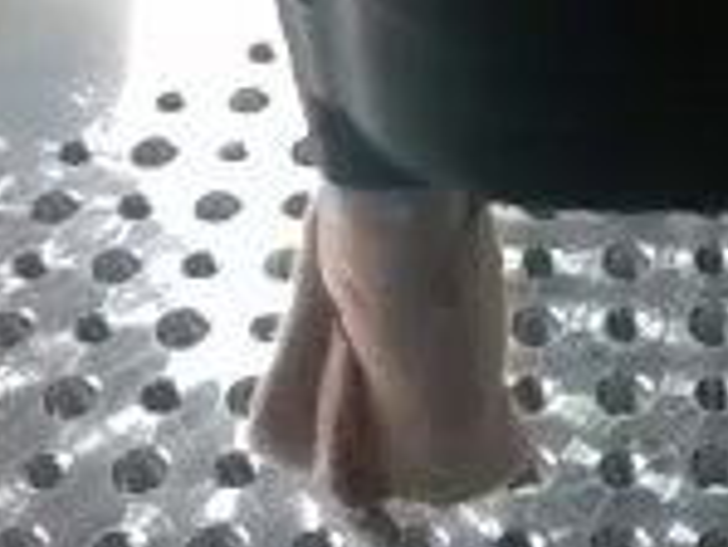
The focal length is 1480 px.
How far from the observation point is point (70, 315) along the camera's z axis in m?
0.253

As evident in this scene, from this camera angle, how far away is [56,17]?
0.313m

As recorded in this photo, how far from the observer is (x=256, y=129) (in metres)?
0.279

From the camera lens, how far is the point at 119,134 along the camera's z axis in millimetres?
284

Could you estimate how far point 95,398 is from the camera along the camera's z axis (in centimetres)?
24.0

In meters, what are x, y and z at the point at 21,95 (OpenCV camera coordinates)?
(-0.063, -0.033, 0.296)

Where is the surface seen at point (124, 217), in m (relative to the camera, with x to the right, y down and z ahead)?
(-0.040, -0.009, 0.268)

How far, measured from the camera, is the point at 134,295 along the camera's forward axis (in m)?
0.254

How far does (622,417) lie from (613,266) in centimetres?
3.3

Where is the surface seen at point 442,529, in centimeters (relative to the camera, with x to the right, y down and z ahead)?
(1.1, 3.6, 21.0)

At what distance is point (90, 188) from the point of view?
275 millimetres

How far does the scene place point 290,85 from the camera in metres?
0.286

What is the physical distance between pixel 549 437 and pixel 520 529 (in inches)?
0.66

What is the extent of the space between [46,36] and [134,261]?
0.070m

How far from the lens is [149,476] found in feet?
0.747
